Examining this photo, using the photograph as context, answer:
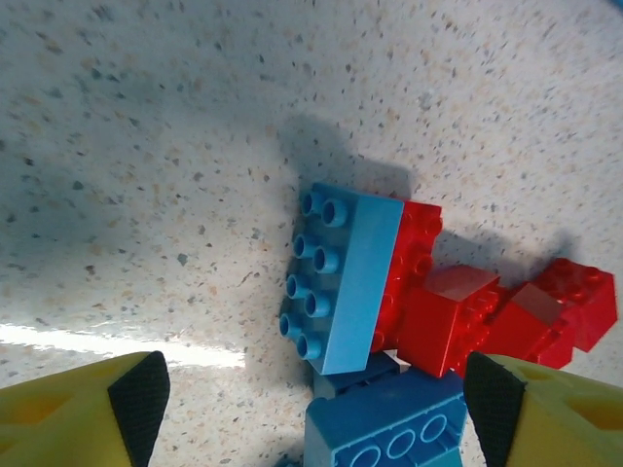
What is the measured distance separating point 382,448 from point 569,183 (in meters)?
0.189

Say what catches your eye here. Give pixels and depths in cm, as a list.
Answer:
- light blue brick (341, 282): 12.4 cm

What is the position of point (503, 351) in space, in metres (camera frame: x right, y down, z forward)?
(0.088, 0.054, 0.172)

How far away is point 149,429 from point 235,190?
7.7cm

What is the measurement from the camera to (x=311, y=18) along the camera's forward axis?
0.130m

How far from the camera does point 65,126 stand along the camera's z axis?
4.17 inches

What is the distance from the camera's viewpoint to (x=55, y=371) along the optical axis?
0.396 feet

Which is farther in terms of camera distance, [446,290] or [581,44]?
[581,44]

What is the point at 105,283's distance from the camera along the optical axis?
121 mm

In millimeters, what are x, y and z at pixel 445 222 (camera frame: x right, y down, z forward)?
(65, -5, 184)

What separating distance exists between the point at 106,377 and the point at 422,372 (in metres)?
0.118

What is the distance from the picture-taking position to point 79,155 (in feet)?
0.358

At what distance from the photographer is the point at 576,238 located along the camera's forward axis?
0.242 m

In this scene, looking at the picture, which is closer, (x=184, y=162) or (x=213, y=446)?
(x=184, y=162)

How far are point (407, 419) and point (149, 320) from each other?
0.315ft

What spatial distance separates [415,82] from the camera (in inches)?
6.13

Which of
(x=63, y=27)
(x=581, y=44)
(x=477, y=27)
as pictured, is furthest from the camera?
(x=581, y=44)

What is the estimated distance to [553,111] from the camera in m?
0.200
